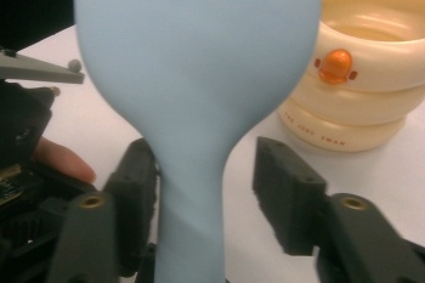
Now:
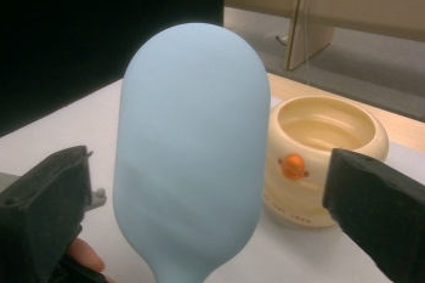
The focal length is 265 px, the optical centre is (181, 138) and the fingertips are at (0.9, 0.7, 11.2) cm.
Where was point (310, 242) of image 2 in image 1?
[339, 168]
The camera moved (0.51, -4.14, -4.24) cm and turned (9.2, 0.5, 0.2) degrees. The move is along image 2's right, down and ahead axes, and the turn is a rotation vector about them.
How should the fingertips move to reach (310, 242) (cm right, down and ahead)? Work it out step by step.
Same point in image 1: (339, 168)
Lens distortion: small
Corrected for the turn = (339, 168) rotated by (-9.2, -0.5, -0.2) degrees = (341, 211)
Parallax in x = 341 - 310 = 31 px
Pixels from centre = 341 - 181 = 160 px
Depth = (focal length × move right - pixels from centre × move ahead) / parallax = (265 × 0.51 - 160 × (-4.24)) / 31 = (135.15 - (-678.4)) / 31 = 813.55 / 31 = 26.2 cm
Right of the camera = (x - centre x) × depth / focal length = (310 - 181) × 26.2 / 265 = 12.8 cm
Down from the camera = (y - centre y) × depth / focal length = (242 - 138) × 26.2 / 265 = 10.3 cm
Offset = (right, down, depth) - fingertips = (12.8, 10.3, 26.2) - (0.9, 0.7, 11.2) = (11.9, 9.6, 15.0) cm
Between the fingers? no
